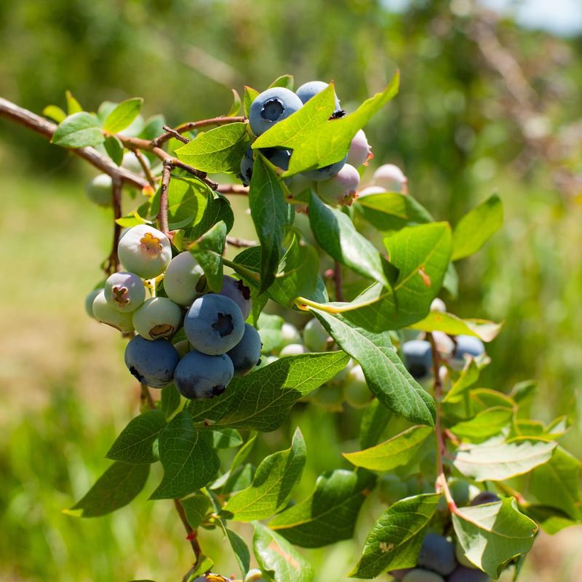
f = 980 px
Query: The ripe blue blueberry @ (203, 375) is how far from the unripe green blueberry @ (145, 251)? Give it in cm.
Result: I'd say 3.3 cm.
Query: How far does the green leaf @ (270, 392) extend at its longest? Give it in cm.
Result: 4.1 cm, roughly.
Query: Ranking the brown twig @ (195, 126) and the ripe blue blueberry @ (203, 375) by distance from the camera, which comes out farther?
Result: The brown twig is deeper.
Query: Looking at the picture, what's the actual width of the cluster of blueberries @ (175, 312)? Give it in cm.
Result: I'd put it at 4.1 cm.
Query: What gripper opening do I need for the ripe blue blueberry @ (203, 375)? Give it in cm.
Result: Approximately 1.4 cm.
